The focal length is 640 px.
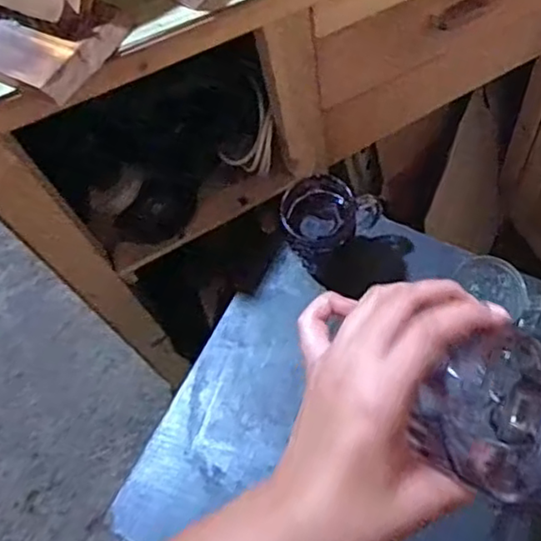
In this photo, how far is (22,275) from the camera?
5.646 feet

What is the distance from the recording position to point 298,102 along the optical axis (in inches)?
27.96

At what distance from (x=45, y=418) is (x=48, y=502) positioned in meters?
0.167

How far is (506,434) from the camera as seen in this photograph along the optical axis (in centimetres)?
34.4

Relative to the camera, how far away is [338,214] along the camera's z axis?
0.681 m

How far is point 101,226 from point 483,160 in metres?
0.676

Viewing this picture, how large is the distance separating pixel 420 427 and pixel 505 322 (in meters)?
0.064

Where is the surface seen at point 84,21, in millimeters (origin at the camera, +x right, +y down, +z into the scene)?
(-151, -206, 528)

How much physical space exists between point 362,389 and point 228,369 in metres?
0.444

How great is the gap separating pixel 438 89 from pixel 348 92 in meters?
0.189

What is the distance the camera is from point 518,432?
0.339 metres

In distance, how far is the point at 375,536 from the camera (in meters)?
0.322

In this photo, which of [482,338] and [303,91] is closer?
[482,338]

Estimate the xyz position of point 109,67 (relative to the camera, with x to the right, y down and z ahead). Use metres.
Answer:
(-0.134, -0.173, 0.548)

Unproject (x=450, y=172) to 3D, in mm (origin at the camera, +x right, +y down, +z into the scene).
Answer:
(296, -159, 1011)

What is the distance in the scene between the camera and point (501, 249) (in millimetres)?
1331

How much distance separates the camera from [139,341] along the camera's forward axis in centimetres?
101.8

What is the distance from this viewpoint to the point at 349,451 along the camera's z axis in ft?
1.032

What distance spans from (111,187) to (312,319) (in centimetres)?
53.7
